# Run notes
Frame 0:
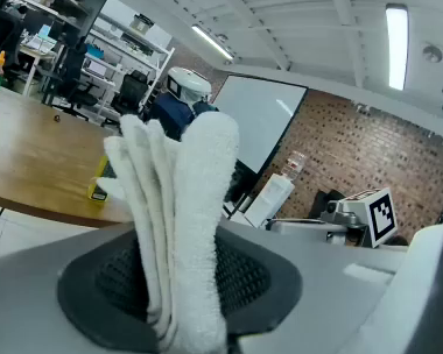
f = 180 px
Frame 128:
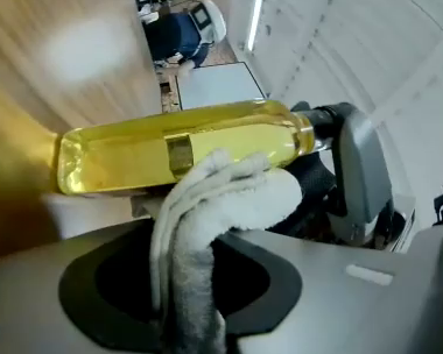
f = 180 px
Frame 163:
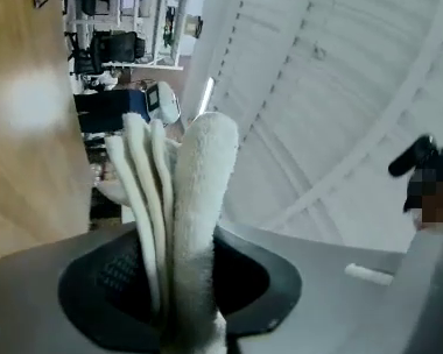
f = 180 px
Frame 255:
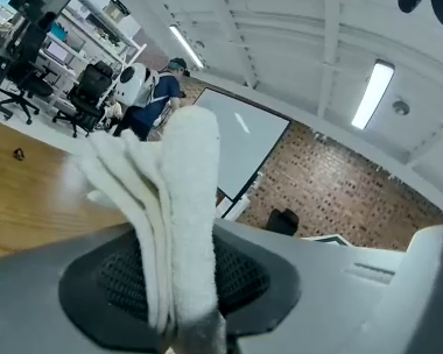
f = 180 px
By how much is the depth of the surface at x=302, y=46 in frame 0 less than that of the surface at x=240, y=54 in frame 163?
0.38m
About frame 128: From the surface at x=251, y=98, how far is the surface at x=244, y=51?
3.20m
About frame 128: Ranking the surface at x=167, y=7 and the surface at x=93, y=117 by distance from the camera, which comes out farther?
the surface at x=167, y=7
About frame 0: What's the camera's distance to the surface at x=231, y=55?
3.29m
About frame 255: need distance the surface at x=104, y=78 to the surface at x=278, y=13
2.74m
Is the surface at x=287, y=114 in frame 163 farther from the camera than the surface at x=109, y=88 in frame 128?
yes
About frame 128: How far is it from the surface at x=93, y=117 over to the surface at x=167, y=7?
6.01m
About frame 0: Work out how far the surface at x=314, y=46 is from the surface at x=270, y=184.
2.33m
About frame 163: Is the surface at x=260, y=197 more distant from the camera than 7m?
no
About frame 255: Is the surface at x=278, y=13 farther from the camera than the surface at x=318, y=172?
no
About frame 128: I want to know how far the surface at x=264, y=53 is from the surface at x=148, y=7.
2.70m
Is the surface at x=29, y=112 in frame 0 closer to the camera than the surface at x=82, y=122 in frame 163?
yes
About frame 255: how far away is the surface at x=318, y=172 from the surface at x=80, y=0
5.00m
